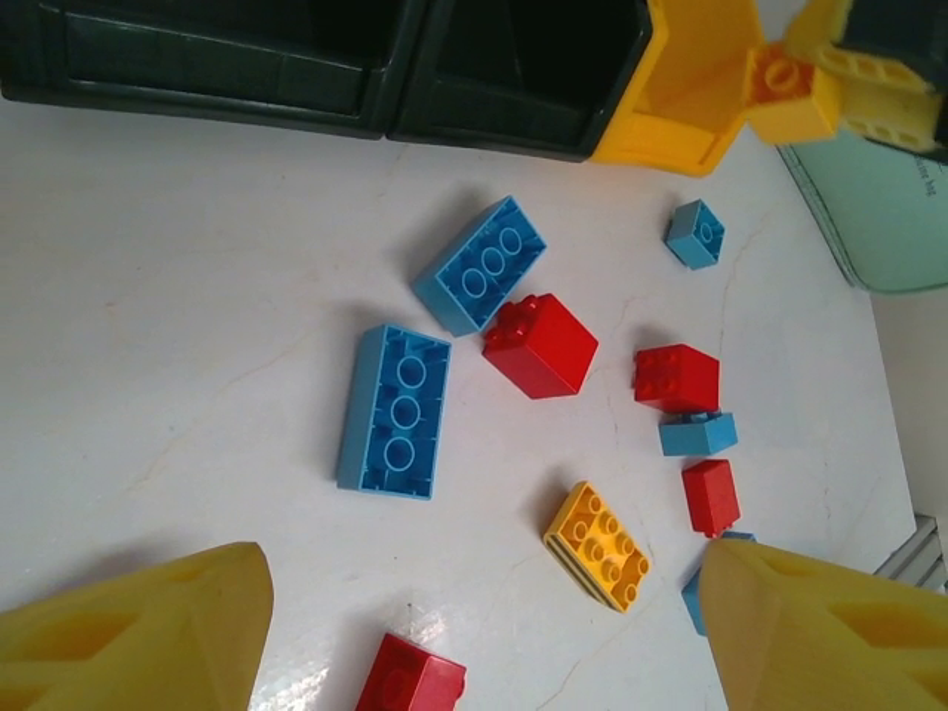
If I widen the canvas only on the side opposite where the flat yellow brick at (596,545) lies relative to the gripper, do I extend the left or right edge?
Left.

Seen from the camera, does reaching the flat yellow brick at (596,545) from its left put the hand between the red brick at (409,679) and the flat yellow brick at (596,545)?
Yes.

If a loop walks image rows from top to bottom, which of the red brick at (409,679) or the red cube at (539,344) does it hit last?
The red brick.

